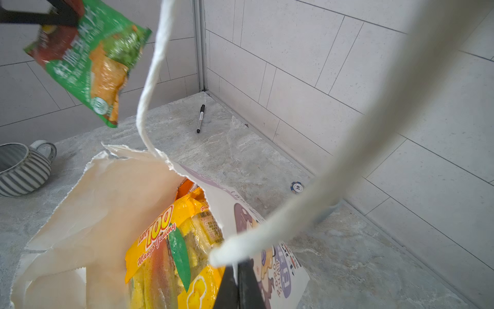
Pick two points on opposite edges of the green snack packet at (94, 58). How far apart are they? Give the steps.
Physical size ≈ 11.9 cm
Edges: (67, 90), (128, 19)
Size in pixels = √((128 − 67)² + (90 − 19)²) = 94 px
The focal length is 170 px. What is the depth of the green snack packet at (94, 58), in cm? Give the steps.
Distance from the camera = focal length × physical size / size in pixels = 170 × 11.9 / 94 = 21.5 cm
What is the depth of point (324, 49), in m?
0.376
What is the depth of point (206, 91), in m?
0.786
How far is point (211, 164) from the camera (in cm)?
49.4
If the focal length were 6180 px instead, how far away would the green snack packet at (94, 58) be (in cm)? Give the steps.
Distance from the camera = focal length × physical size / size in pixels = 6180 × 11.9 / 94 = 782.4 cm
